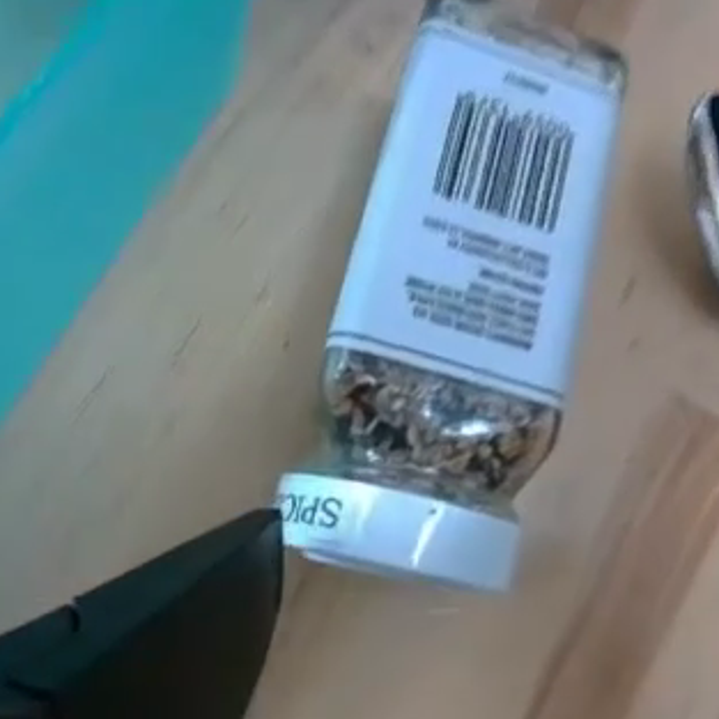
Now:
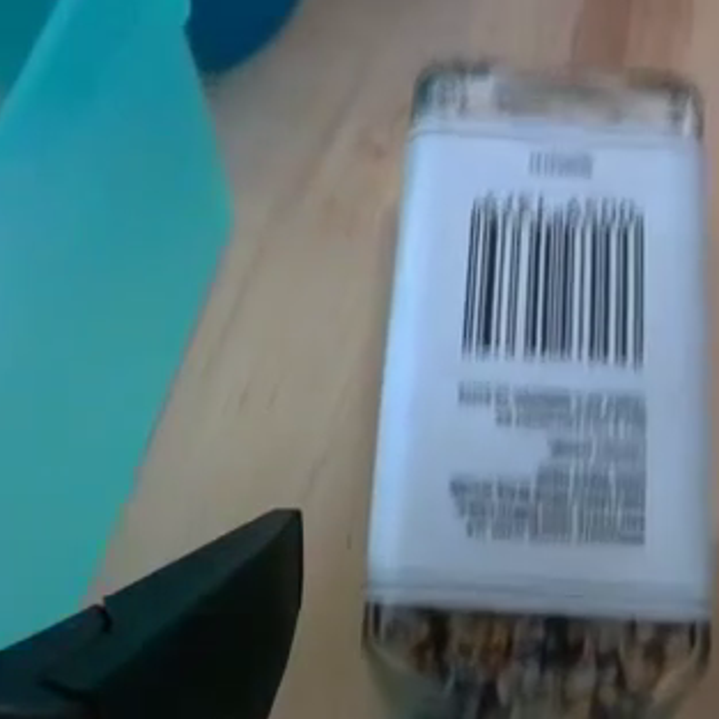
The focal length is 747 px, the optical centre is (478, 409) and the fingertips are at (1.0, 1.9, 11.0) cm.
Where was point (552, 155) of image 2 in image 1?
[520, 75]
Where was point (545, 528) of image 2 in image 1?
[466, 322]
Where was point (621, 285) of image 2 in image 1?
[549, 178]
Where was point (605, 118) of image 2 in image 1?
[560, 61]
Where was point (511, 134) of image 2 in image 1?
[494, 51]
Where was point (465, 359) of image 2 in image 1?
[433, 198]
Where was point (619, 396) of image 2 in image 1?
[532, 250]
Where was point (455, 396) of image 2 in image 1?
[421, 221]
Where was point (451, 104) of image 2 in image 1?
[454, 17]
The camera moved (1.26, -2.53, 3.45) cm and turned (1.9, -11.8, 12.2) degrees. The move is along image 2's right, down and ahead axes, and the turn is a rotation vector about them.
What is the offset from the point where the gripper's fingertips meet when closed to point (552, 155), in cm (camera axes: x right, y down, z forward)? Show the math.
Match in image 1: (520, 75)
Lens distortion: small
Corrected for the turn = (520, 75) rotated by (-1.9, 11.8, -12.2) degrees = (604, 79)
Disparity in y = 79 - 155 = -76 px
Pixels from centre = 79 - 409 = -330 px
Depth = (focal length · move down - pixels from centre · move ahead) / disparity = (747 · (-2.53) - (-330) · 3.45) / (-76) = (-1889.91 - (-1138.5)) / (-76) = -751.41 / (-76) = 9.9 cm
Right of the camera = (x - centre x) · depth / focal length = (552 - 478) · 9.9 / 747 = 1.0 cm
Down from the camera = (y - centre y) · depth / focal length = (155 - 409) · 9.9 / 747 = -3.4 cm
Offset = (right, down, depth) - fingertips = (1.0, -3.4, 9.9) - (1.0, 1.9, 11.0) = (0.0, -5.3, -1.1) cm
Between the fingers? no
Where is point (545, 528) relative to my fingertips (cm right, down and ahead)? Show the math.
Match in image 1: (466, 322)
Lens distortion: small
Corrected for the turn = (466, 322) rotated by (-1.9, 11.8, -12.2) degrees = (604, 334)
Disparity in y = 334 - 528 = -194 px
Pixels from centre = 334 - 409 = -75 px
Depth = (focal length · move down - pixels from centre · move ahead) / disparity = (747 · (-2.53) - (-75) · 3.45) / (-194) = (-1889.91 - (-258.75)) / (-194) = -1631.16 / (-194) = 8.4 cm
Right of the camera = (x - centre x) · depth / focal length = (545 - 478) · 8.4 / 747 = 0.8 cm
Down from the camera = (y - centre y) · depth / focal length = (528 - 409) · 8.4 / 747 = 1.3 cm
Offset = (right, down, depth) - fingertips = (0.8, 1.3, 8.4) - (1.0, 1.9, 11.0) = (-0.2, -0.6, -2.6) cm
Between the fingers? maybe
